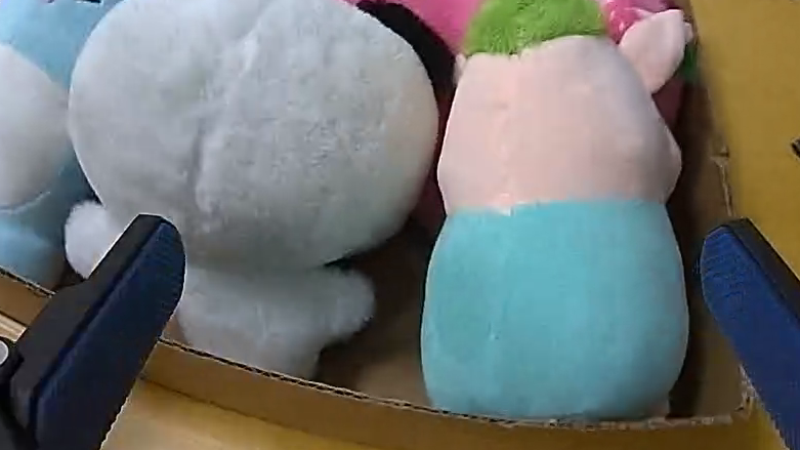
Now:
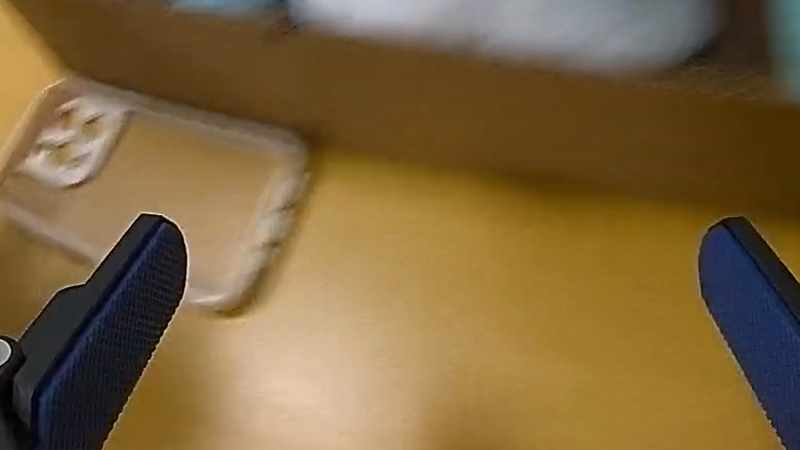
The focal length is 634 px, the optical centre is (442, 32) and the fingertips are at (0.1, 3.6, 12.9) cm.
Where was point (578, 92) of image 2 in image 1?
[233, 371]
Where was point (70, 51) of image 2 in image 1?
out of view
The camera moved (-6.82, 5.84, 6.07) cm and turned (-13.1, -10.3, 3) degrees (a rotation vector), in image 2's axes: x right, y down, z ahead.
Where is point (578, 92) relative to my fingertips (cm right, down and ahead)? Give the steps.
Same point in image 1: (233, 371)
Lens distortion: too large to triangulate
Depth by eye ≈ 16.1 cm
Right of the camera = (x - centre x) · depth / focal length = (578 - 442) · 16.1 / 634 = 3.5 cm
Down from the camera = (y - centre y) · depth / focal length = (92 - 32) · 16.1 / 634 = 1.5 cm
Offset = (right, down, depth) - fingertips = (3.5, 1.5, 16.1) - (0.1, 3.6, 12.9) = (3.4, -2.1, 3.2) cm
Would the fingertips close on that exact spot? no
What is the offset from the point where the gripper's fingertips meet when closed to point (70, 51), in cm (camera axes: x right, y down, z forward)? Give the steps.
Same point in image 1: out of view, so can't triangulate
Depth by eye ≈ 25.3 cm
Right of the camera ≈ -17.0 cm
Down from the camera ≈ 0.9 cm
Offset = (right, down, depth) - fingertips = (-17.0, 0.9, 25.3) - (0.1, 3.6, 12.9) = (-17.1, -2.7, 12.4) cm
Would the fingertips close on that exact spot? no
